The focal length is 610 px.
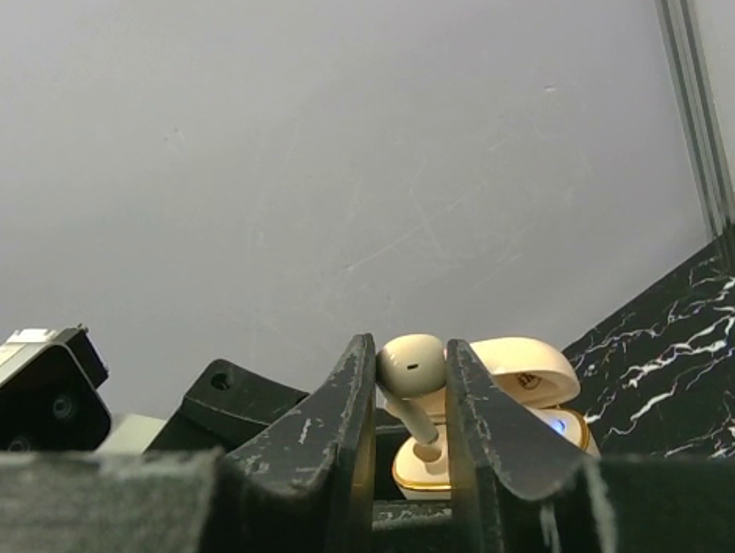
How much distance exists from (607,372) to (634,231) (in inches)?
8.60

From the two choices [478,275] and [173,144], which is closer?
[173,144]

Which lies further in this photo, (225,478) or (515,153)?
(515,153)

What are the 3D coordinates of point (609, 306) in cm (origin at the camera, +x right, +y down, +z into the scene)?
(30.5, 3.8, 74.7)

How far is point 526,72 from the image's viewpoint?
0.661 m

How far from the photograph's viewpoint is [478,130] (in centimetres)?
65.9

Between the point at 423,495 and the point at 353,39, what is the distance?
20.50 inches

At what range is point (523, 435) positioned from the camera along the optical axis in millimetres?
85

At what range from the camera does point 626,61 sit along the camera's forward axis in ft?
2.297

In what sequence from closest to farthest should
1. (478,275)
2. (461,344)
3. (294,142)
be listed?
1. (461,344)
2. (294,142)
3. (478,275)

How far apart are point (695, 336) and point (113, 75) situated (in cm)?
62.5

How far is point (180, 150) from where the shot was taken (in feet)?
1.862

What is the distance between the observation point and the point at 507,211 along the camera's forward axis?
0.697 metres

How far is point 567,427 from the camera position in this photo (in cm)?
14.3

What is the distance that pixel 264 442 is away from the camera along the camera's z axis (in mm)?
87

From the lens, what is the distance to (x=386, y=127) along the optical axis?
24.55 inches

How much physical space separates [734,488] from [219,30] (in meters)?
0.589

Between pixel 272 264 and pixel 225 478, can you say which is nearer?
pixel 225 478

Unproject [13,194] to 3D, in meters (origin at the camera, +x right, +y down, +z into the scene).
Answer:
(-0.296, -0.069, 0.536)

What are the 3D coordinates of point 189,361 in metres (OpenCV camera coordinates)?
(-0.173, 0.083, 0.617)

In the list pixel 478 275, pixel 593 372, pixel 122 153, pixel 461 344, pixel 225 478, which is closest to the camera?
pixel 225 478

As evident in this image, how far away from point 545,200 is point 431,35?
9.16 inches

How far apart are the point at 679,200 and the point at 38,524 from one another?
2.856 feet
